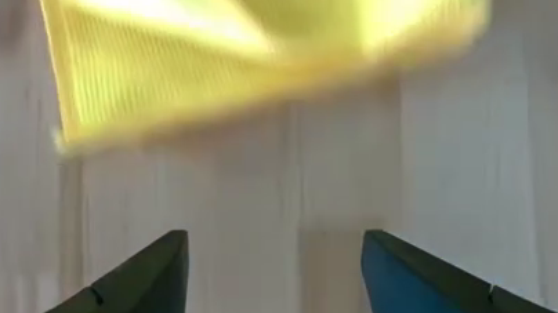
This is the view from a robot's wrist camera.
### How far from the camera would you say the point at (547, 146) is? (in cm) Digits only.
16.1

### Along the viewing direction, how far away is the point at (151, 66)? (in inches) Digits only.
6.5

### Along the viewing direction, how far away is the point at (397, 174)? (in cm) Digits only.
16.2

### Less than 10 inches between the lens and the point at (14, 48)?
yes

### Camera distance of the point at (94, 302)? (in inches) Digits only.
2.6

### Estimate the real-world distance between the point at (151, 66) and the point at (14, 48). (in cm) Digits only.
6.2

